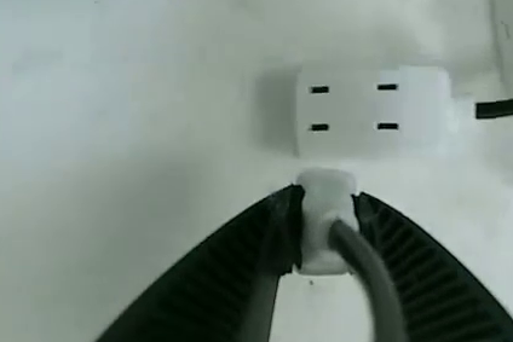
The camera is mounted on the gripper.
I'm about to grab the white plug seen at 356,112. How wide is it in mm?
28 mm

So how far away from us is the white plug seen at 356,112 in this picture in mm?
177 mm

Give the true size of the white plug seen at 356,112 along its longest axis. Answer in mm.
50 mm

